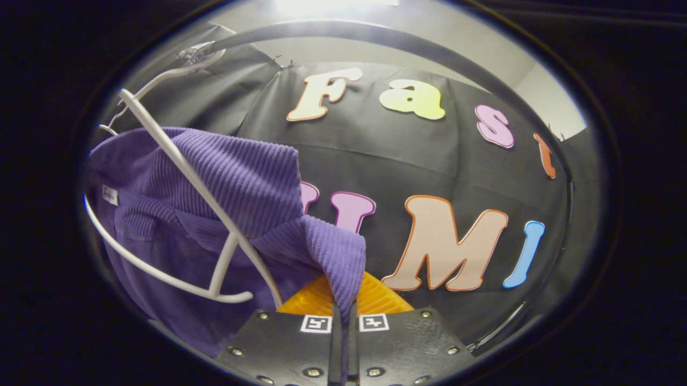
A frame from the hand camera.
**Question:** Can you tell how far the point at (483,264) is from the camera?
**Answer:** 33.4 cm.

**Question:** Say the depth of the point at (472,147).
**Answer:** 41.5 cm.

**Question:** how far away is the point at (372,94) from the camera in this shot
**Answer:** 53.2 cm.

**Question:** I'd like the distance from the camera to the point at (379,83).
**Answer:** 54.8 cm.

